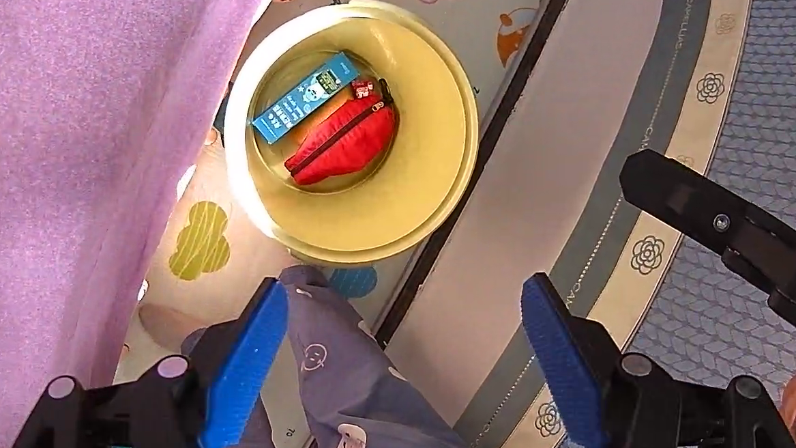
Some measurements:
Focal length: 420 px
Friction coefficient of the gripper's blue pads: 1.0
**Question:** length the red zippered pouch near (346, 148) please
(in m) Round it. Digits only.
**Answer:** 0.20

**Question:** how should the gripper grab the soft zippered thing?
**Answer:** Reach down into the container and pinch the fabric body gently, keeping clear of the zipper pull.

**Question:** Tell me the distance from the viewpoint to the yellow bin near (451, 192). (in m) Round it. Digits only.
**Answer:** 0.49

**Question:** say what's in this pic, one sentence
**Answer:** A gripper with blue-padded fingers is above a patterned floor mat, near a round yellow bin with a few items in it, including a small blue box.

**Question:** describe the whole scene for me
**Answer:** A wrist view looks down on a round yellow container holding a blue box, a red zippered pouch and an orange-tan item. Purple fabric covers the left side, and a grey-and-beige patterned textile runs down the right. Someone's leg in greyish-purple printed pants shows at the bottom, between the gripper's blue-padded fingers.

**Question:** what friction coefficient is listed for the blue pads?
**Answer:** 1.0

